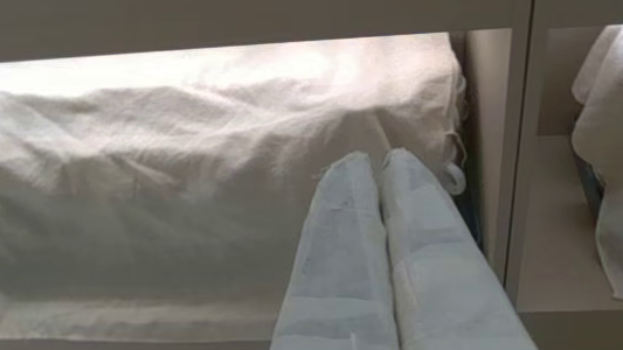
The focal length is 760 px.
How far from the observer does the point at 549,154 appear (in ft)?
3.631

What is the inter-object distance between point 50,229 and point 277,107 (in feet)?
1.103

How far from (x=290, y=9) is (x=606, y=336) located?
0.590 meters

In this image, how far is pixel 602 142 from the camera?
94.5 centimetres

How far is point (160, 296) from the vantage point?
98.0cm

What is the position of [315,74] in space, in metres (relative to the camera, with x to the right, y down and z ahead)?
(0.005, -0.124, 0.952)

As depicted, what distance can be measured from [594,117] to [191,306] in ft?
1.821

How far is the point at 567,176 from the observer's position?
1081mm

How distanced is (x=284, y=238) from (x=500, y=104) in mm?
320

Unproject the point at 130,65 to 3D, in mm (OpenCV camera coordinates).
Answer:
(-234, -140, 995)

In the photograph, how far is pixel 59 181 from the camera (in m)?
0.962

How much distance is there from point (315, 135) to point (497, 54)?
0.247 m

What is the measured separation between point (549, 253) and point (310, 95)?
370 mm

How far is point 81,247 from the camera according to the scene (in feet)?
3.236

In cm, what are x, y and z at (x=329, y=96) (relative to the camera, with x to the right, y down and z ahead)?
(2.1, -9.3, 91.5)

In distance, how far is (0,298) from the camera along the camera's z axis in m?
0.997

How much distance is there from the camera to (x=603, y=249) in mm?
952

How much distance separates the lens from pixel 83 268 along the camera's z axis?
99.3 centimetres
